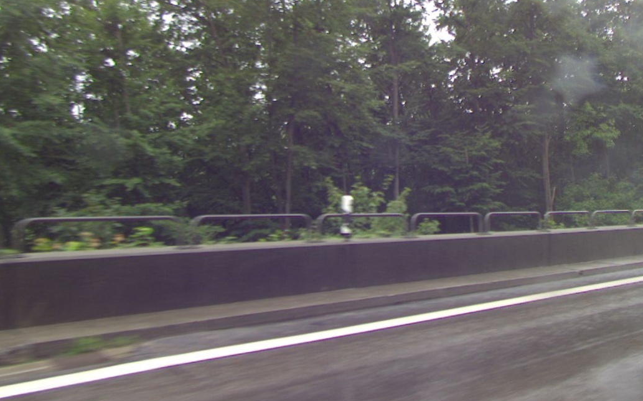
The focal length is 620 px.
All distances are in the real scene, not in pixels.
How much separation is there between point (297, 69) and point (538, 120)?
56.7ft

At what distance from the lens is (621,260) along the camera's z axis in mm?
13218

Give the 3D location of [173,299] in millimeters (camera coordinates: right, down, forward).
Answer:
(-1782, 1161, 7607)

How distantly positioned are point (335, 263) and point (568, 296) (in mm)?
3574

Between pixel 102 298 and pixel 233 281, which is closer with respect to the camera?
pixel 102 298

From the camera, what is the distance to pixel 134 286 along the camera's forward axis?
737 centimetres

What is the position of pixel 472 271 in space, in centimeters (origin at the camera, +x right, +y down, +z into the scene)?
(275, 125, 1111)

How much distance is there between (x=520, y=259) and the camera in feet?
39.1

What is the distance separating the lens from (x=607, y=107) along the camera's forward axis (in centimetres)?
3858

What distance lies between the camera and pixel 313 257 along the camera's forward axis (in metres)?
8.91

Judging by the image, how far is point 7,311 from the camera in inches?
257

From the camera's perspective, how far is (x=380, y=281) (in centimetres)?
978

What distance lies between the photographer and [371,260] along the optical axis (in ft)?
31.5

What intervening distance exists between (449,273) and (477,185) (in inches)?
817

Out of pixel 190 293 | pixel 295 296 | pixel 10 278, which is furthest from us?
pixel 295 296

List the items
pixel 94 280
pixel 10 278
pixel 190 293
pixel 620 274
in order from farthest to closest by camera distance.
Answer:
1. pixel 620 274
2. pixel 190 293
3. pixel 94 280
4. pixel 10 278

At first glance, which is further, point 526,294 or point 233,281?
point 526,294

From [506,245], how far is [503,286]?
5.11ft

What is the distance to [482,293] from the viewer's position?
970 centimetres

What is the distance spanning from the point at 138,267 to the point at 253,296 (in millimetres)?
1600

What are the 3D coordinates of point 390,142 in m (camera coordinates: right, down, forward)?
(3.69, -2.97, 32.65)

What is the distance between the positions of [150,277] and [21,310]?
1.40 metres

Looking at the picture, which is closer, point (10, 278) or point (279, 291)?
point (10, 278)
